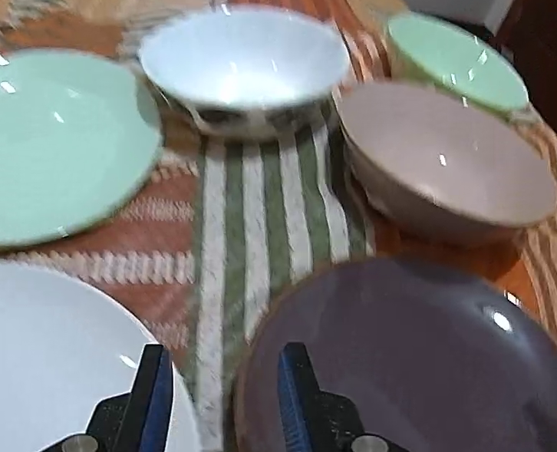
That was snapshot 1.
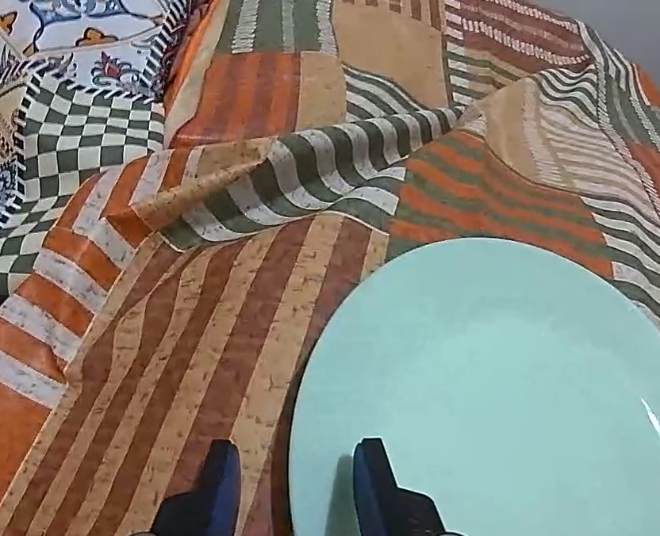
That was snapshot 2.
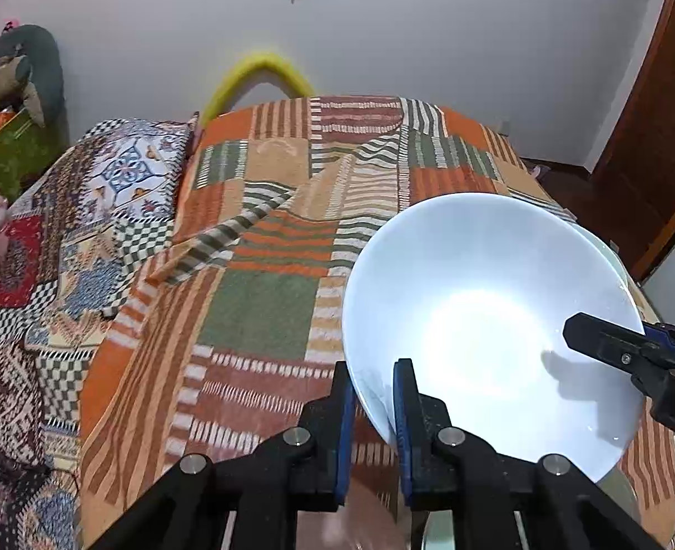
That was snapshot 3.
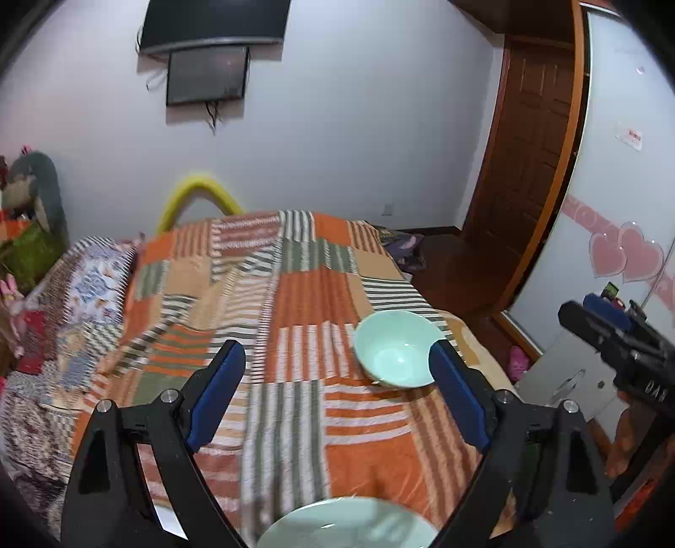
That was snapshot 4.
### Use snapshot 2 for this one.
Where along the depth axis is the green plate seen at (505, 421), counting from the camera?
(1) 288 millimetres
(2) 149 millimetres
(2) 149 millimetres

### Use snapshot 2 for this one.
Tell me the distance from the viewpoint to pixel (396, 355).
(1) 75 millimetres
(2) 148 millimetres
(2) 148 millimetres

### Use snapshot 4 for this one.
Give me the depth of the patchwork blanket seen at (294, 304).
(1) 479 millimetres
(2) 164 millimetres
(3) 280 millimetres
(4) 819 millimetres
(1) 479 millimetres

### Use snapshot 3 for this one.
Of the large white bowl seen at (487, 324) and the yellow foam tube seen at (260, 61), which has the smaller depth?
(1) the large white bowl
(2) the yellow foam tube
(1) the large white bowl

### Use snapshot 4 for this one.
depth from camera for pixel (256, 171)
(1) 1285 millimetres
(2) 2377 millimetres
(1) 1285 millimetres

